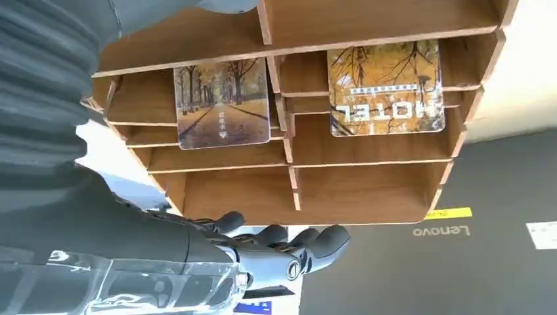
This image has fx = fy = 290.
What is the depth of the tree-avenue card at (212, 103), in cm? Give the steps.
Physical size ≈ 5.8 cm
Endpoints: (176, 107), (267, 99)
Apparent size = √((267 - 176)² + (107 - 99)²) = 91 px
Distance = focal length × physical size / apparent size = 290 × 5.8 / 91 = 18.5 cm
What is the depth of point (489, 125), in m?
0.36
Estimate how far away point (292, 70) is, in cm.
16.4
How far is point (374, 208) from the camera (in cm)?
23.1
